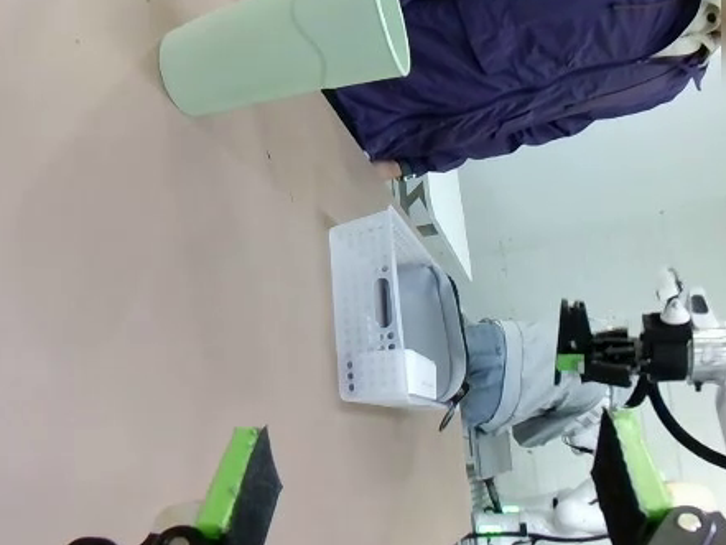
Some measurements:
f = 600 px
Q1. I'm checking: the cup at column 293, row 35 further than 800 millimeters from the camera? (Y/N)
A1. N

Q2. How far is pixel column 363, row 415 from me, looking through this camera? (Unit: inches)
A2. 26.5 inches

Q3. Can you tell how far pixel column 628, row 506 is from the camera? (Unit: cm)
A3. 10.4 centimeters

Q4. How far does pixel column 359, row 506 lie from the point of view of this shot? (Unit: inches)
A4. 24.0 inches

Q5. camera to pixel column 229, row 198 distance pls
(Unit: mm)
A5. 458 millimeters

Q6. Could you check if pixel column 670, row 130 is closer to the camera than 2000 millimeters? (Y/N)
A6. N

